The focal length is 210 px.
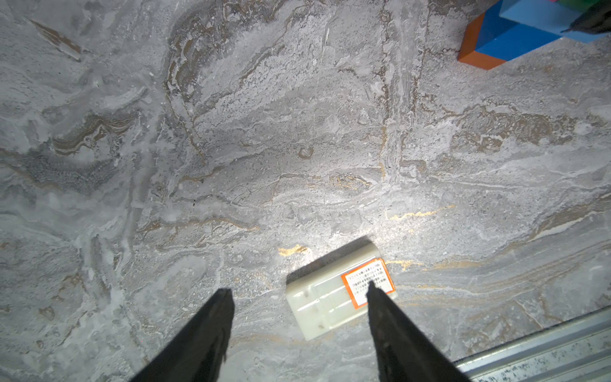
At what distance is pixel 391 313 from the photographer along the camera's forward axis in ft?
0.269

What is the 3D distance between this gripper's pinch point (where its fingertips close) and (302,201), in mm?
118

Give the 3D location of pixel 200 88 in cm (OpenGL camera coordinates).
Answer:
(-9.3, 8.0, -19.8)

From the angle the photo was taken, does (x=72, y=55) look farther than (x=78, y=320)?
No

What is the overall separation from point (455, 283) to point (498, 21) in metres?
0.218

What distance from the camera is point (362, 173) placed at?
0.207 metres

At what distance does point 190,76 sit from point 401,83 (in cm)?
19.5

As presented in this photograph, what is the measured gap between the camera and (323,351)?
223 mm

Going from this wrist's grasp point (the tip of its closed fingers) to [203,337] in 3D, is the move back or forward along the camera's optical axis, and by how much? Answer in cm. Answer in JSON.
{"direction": "back", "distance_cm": 2.7}

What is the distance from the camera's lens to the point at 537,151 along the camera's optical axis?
20.6 cm

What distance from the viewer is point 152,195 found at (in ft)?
0.676

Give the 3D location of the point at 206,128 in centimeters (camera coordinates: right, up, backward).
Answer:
(-8.9, 4.6, -20.1)

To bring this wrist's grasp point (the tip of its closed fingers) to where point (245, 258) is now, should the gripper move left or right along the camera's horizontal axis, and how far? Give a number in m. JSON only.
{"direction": "left", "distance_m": 0.056}

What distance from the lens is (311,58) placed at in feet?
0.644

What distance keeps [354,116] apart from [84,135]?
0.837ft

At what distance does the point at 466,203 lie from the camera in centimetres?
21.0

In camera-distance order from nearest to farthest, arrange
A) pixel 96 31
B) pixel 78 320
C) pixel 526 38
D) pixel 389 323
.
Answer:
pixel 389 323
pixel 526 38
pixel 96 31
pixel 78 320

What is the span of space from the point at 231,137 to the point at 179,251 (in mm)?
117

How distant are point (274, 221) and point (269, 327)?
104 millimetres

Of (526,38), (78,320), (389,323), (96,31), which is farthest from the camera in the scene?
(78,320)

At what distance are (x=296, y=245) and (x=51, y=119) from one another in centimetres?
25.5

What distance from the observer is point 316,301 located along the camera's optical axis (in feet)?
0.652

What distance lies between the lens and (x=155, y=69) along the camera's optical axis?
19.6cm

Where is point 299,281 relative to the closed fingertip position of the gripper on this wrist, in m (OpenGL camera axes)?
(-0.001, -0.040, -0.111)

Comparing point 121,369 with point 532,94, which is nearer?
point 532,94

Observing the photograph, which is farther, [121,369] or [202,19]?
[121,369]

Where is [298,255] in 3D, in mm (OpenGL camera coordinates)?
(-3, -69, -213)
